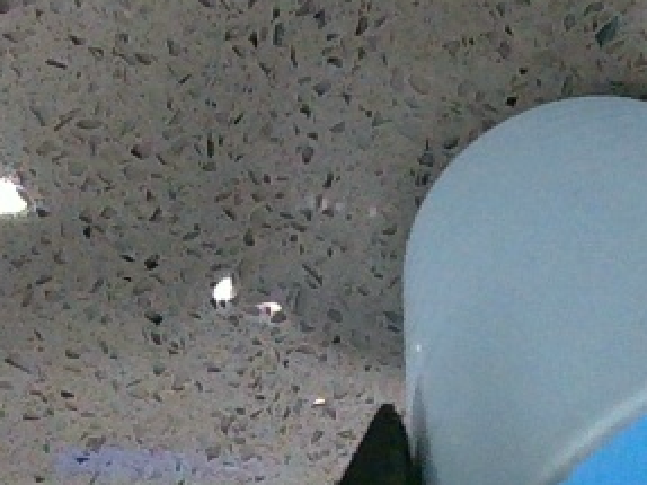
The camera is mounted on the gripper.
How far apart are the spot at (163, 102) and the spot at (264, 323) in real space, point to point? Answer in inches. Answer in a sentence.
The distance is about 1.6in.

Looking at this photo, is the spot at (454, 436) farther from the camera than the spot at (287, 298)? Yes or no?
no

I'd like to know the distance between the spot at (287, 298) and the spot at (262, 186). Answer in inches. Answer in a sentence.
That's roughly 0.8in.

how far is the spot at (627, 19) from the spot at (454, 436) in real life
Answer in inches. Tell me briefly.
Roughly 3.8in in a straight line.

